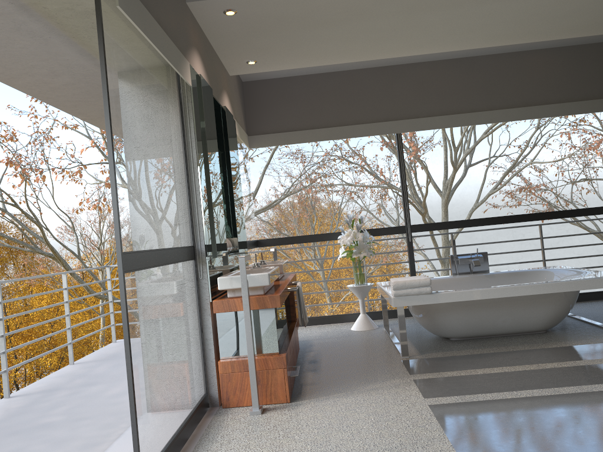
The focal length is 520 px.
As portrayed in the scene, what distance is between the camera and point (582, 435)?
98.0 inches

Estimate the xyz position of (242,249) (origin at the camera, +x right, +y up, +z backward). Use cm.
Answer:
(-55, -27, -486)

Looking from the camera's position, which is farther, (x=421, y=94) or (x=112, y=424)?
(x=421, y=94)

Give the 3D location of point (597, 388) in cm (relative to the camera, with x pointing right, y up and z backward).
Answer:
(177, -100, -313)

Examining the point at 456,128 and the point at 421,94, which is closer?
the point at 421,94

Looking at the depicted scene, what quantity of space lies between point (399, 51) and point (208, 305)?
3176mm

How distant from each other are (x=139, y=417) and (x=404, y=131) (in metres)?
4.15

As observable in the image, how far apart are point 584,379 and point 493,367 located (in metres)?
0.62

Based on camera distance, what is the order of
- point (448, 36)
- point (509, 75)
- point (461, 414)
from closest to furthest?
point (461, 414)
point (448, 36)
point (509, 75)

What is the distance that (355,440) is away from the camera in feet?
8.84

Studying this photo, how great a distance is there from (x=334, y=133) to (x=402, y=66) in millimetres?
1135

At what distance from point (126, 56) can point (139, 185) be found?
1509 mm

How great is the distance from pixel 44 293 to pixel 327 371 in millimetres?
2798

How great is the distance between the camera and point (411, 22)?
440 centimetres

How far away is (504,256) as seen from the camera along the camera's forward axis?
7.62 m

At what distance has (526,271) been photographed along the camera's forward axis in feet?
17.7

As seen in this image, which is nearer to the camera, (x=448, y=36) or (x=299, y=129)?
(x=448, y=36)

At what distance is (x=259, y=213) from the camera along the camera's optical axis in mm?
19077

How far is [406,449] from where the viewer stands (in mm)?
2522

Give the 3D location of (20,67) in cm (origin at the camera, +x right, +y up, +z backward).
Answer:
(-178, 97, -332)

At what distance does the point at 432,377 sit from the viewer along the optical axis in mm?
3665

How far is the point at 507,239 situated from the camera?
7642mm

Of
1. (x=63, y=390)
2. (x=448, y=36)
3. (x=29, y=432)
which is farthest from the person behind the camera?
(x=448, y=36)
